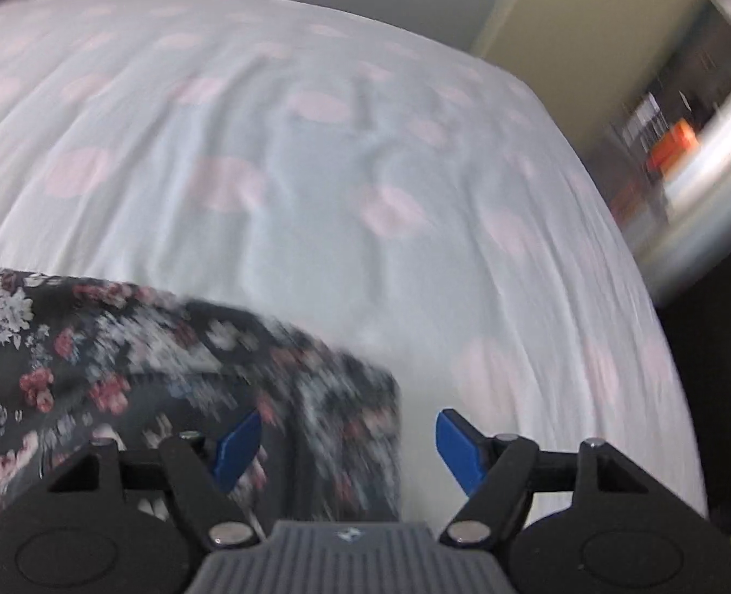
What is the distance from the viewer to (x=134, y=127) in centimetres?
33.8

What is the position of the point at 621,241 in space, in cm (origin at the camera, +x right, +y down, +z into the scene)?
(40.6, -9.3, 54.7)

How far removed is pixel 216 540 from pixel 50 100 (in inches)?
20.53

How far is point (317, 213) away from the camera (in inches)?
13.65

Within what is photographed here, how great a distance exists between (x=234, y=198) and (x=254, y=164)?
2.04 inches

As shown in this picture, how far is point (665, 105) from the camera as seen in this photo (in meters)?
2.539

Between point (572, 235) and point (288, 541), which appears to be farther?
point (572, 235)

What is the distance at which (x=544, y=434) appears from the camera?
0.299 meters

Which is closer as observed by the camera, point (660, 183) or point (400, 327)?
point (400, 327)

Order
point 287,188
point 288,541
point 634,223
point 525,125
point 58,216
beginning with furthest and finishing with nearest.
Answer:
point 634,223 > point 525,125 > point 287,188 > point 58,216 > point 288,541

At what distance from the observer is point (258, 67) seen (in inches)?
18.52

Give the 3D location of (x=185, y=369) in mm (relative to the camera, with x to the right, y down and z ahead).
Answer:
(-106, 42, 219)

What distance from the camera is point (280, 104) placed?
0.429 metres

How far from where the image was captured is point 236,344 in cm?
23.8

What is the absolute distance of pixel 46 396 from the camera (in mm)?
182

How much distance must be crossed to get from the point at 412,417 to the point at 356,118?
0.357 m

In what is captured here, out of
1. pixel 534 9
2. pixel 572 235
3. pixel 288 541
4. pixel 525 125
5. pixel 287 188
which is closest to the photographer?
pixel 288 541

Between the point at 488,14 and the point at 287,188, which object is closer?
the point at 287,188

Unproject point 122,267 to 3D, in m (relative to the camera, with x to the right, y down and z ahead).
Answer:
(-0.177, -0.024, 0.257)

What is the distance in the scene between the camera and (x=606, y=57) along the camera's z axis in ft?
4.090

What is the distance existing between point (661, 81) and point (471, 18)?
2730 mm

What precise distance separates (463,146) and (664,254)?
1187 mm

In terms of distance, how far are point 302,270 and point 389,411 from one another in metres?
0.128
